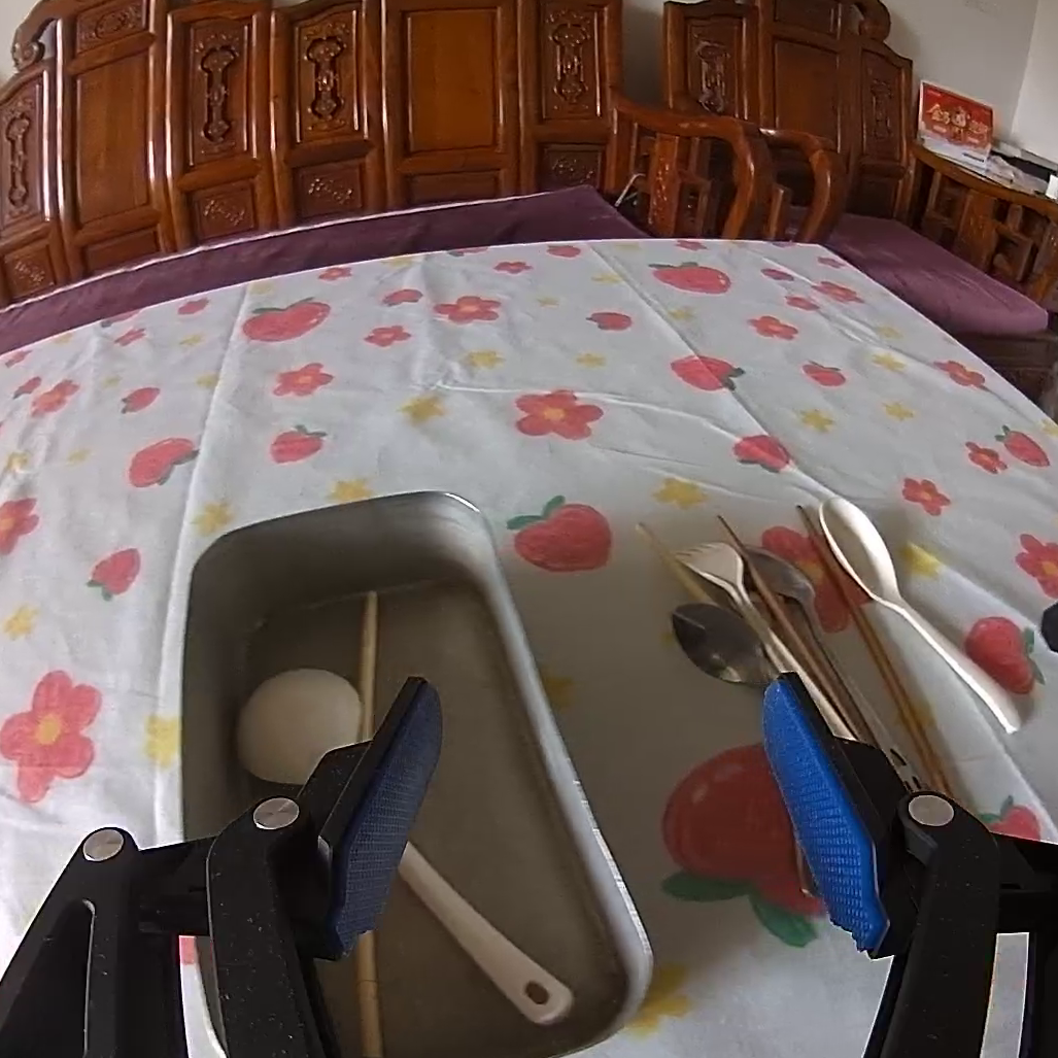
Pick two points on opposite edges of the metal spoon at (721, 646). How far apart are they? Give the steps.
Physical span ≈ 2.7 cm
Edge pixels: (699, 668), (745, 623)
Span in pixels = sqrt((745 - 699)^2 + (668 - 623)^2) = 64 px
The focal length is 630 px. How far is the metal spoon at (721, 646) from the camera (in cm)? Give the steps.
Distance from the camera = focal length * physical span / span in pixels = 630 * 2.7 / 64 = 26.6 cm
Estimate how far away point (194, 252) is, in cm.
90.7
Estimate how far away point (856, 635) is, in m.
0.285
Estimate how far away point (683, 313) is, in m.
0.520
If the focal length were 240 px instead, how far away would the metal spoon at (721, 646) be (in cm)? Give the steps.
Distance from the camera = focal length * physical span / span in pixels = 240 * 2.7 / 64 = 10.1 cm
